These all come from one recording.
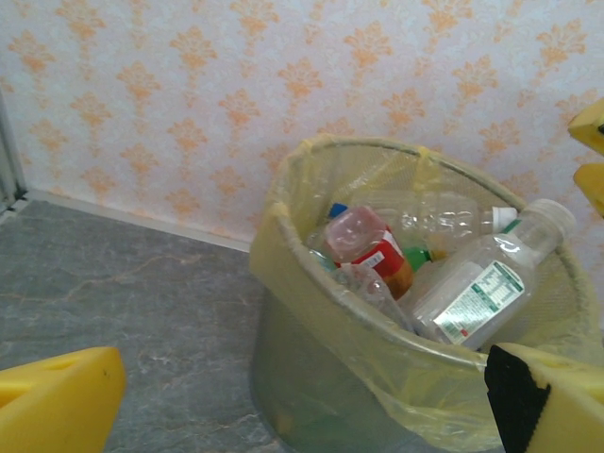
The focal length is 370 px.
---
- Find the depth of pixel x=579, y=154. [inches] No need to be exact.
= 20
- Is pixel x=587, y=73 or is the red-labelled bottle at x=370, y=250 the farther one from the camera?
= pixel x=587, y=73
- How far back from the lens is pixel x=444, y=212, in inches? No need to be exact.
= 16
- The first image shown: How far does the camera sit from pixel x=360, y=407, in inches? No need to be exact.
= 12
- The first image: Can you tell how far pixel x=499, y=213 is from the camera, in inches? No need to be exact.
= 14
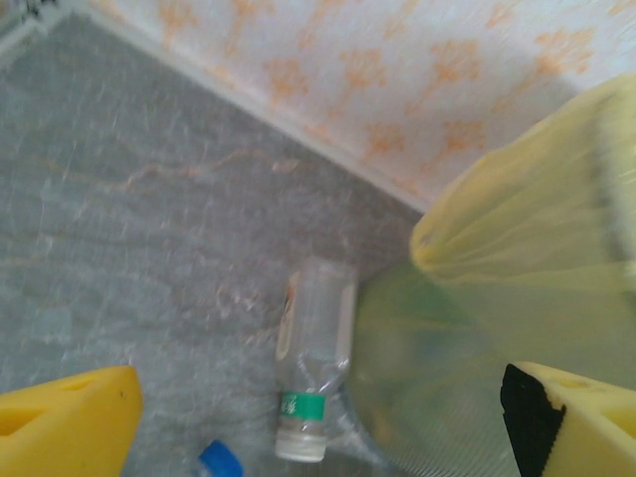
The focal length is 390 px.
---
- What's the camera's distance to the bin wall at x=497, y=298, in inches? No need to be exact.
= 7
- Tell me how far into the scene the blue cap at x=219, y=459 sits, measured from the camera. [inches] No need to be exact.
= 11
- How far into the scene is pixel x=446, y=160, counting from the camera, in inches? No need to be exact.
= 20
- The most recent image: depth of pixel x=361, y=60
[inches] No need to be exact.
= 17
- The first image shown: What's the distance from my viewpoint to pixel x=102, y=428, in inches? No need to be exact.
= 3
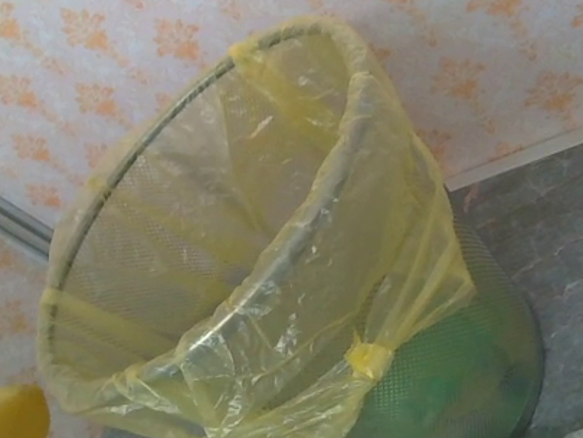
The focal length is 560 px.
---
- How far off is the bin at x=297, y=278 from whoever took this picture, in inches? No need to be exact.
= 9
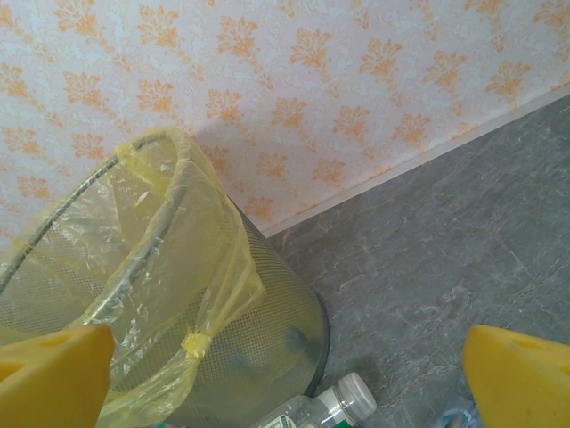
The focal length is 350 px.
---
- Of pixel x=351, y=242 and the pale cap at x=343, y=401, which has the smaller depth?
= pale cap at x=343, y=401
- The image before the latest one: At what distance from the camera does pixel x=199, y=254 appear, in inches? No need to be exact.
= 18
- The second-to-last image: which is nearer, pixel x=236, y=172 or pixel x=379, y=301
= pixel x=379, y=301
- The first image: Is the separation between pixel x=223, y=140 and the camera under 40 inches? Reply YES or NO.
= YES
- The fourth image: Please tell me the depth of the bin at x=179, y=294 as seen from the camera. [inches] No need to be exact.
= 9
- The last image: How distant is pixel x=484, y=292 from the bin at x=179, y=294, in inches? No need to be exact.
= 12
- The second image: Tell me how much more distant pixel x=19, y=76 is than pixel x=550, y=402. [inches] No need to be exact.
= 11
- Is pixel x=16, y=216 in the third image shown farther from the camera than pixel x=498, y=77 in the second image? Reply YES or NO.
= YES
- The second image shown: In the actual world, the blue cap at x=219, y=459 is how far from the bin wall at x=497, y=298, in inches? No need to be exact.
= 9
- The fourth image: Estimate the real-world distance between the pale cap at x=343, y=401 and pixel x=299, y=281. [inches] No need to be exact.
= 5
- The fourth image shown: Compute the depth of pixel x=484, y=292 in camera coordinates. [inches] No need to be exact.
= 14
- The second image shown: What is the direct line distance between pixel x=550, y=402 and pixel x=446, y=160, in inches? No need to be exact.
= 18
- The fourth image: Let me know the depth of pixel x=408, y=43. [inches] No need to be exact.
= 18
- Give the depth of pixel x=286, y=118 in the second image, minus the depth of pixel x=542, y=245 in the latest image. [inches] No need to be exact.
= 5
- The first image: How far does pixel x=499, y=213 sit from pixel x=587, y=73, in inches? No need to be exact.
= 10
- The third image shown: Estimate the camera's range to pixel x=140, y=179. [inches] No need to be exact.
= 17
